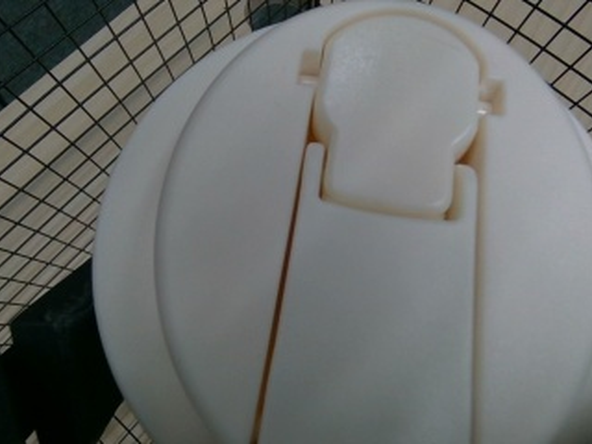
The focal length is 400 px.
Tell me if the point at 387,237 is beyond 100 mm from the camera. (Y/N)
N
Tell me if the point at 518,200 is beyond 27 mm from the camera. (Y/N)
Y
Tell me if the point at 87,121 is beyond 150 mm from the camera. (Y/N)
Y
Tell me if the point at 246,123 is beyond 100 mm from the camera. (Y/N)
N
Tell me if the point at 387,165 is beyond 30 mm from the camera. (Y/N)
Y
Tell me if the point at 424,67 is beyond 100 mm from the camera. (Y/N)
N
